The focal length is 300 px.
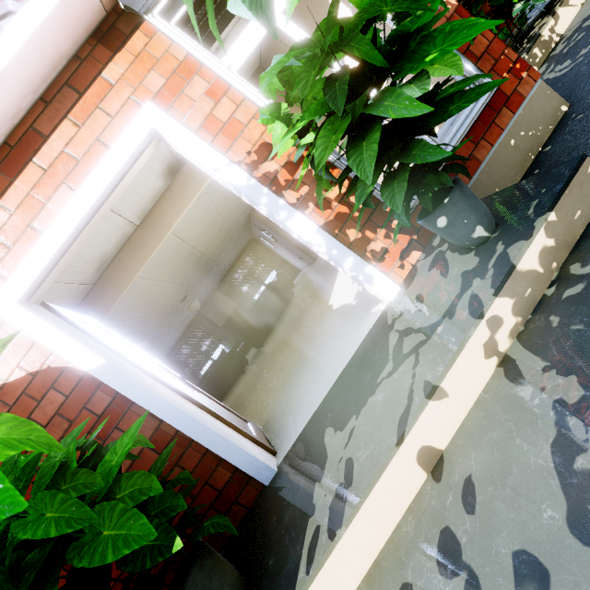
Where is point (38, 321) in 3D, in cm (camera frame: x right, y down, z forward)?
(-171, 17, 196)

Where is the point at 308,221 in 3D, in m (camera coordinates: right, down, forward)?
(0.10, -0.54, 2.16)

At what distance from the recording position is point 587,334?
3.44ft

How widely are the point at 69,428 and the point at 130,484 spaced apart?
1228 millimetres

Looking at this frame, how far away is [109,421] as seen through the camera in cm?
205

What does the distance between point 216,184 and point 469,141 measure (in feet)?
15.1

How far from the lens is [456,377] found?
1275 mm

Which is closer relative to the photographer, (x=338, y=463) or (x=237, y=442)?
(x=338, y=463)

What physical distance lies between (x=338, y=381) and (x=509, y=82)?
2751mm

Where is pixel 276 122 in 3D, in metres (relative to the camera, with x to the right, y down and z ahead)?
(-0.10, -0.93, 1.59)

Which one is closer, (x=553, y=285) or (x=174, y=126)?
(x=553, y=285)

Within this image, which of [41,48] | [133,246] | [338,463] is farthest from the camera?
[133,246]

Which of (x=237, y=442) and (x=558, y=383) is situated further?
(x=237, y=442)

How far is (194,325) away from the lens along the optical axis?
1368cm

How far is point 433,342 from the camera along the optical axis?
145 centimetres

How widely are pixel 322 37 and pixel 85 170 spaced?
177 cm

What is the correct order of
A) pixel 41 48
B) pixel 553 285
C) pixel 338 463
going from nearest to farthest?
pixel 553 285
pixel 338 463
pixel 41 48

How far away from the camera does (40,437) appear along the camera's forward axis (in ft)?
2.77

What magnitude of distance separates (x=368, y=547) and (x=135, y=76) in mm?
3066

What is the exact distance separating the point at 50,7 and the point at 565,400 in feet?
10.6

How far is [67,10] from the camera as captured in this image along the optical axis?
1.83 meters

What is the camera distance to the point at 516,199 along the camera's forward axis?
1.59 m

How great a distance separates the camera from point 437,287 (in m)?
1.76
